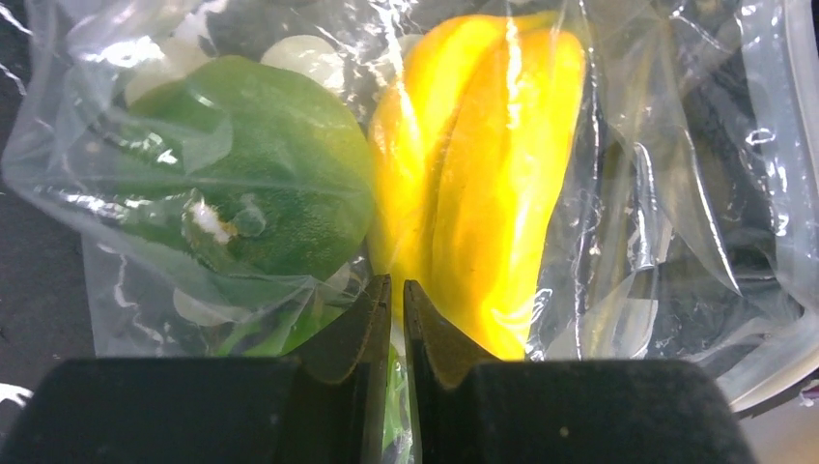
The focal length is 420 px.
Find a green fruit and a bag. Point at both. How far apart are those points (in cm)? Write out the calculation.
Green fruit: pixel (245, 163), depth ≈ 12.6 cm
Bag: pixel (169, 171), depth ≈ 12.5 cm
Offset across the image ≈ 2.3 cm
Depth offset = 12.6 - 12.5 = 0.1 cm
Straight-line distance = √(offset across the image² + depth offset²) = √(2.3² + 0.1²) = 2.3 cm
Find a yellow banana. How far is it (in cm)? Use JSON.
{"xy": [410, 126], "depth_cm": 13.1}
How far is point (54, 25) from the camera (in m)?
0.12
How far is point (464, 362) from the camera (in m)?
0.07
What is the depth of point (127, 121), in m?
0.12
